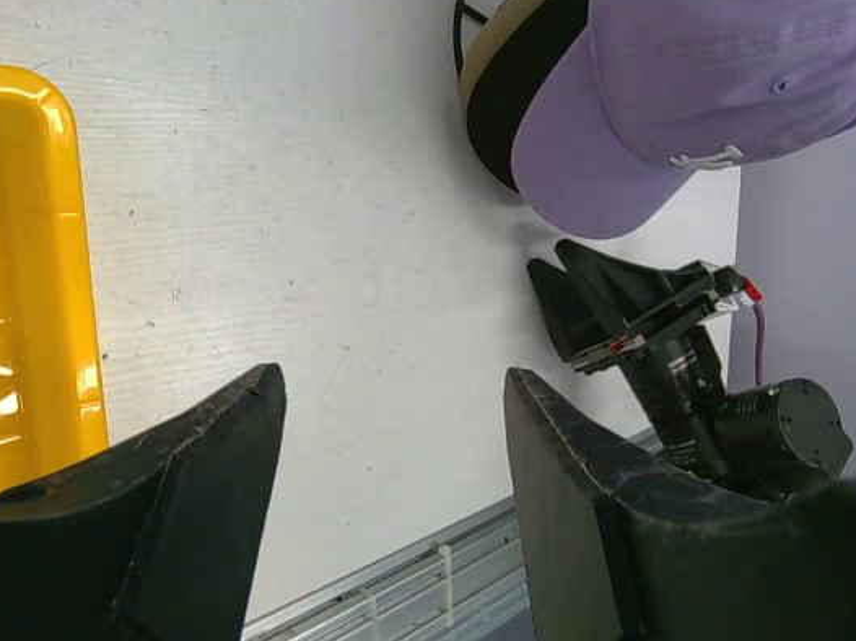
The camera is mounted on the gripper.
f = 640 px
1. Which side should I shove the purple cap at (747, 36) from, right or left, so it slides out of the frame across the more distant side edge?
right
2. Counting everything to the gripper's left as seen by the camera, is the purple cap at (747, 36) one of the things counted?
no
